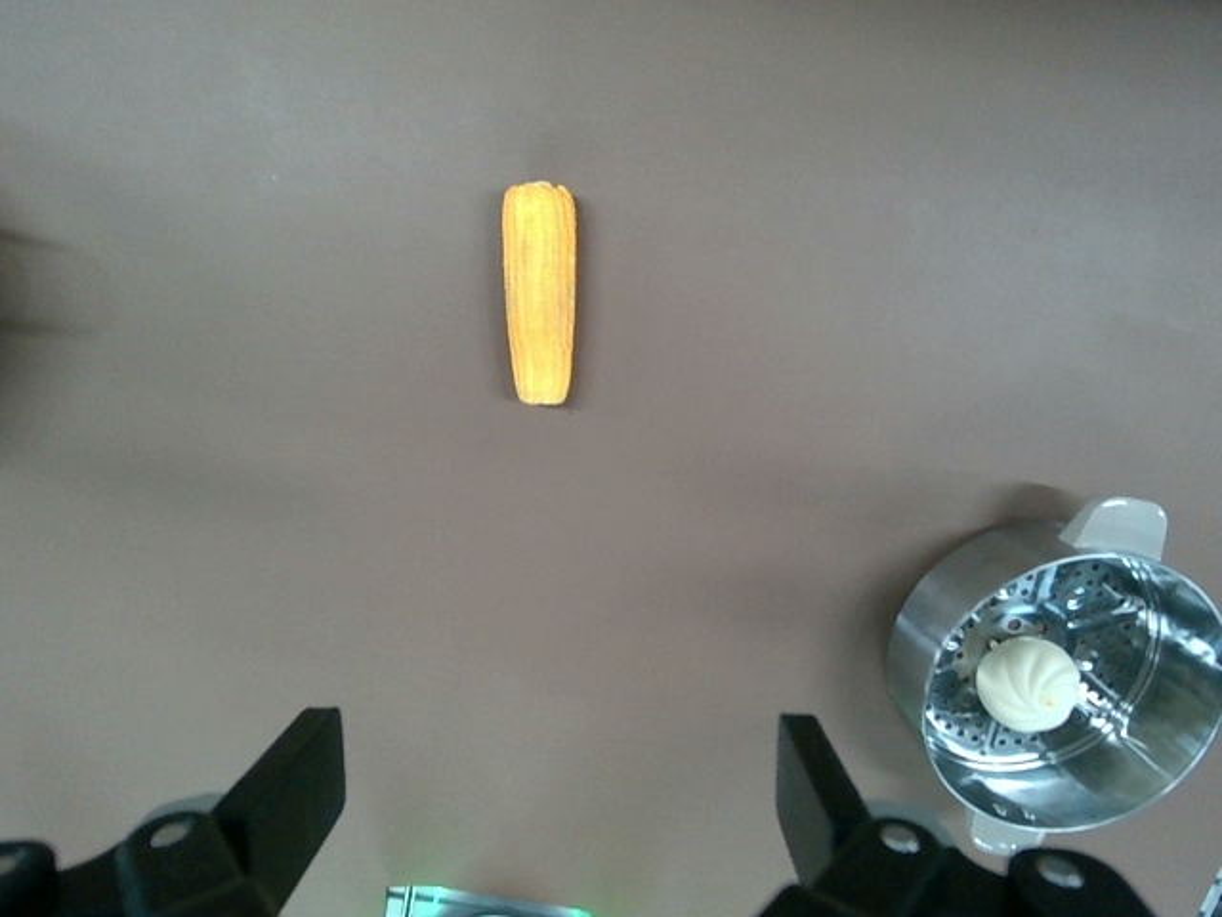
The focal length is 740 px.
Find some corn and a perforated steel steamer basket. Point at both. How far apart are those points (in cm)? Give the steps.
Corn: at (537, 214), depth ≈ 49.6 cm
Perforated steel steamer basket: at (1089, 587), depth ≈ 61.5 cm
Gap in the image plane ≈ 52.6 cm
Depth gap = 61.5 - 49.6 = 11.9 cm
Total distance = √(gap in the image plane² + depth gap²) = √(52.6² + 11.9²) = 53.9 cm
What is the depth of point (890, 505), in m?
0.599
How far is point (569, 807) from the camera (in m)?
0.669
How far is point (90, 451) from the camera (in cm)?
58.0
